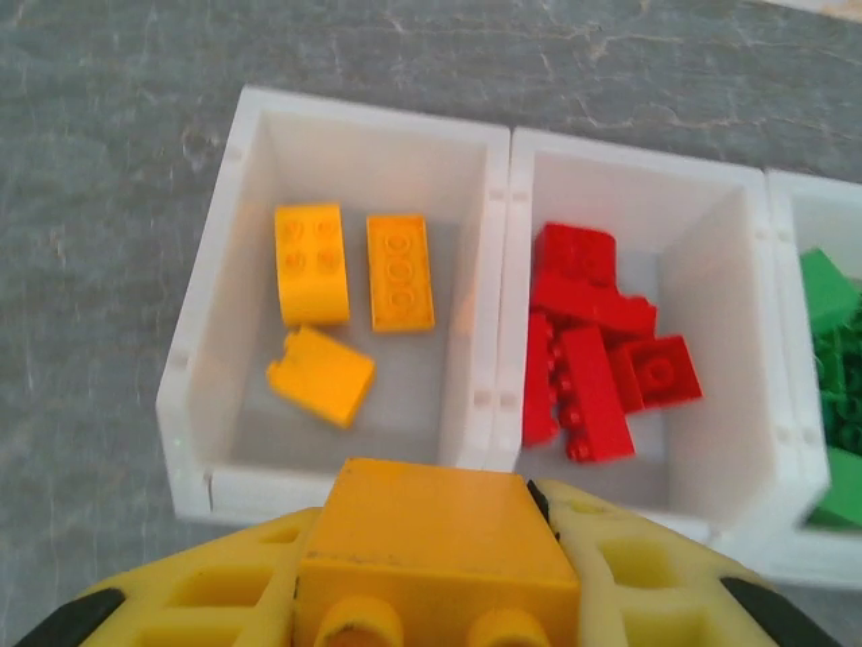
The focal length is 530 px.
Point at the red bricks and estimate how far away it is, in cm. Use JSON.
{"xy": [593, 339], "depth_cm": 25.6}
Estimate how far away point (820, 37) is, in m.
0.391
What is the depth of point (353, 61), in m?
0.338
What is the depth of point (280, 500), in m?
0.216
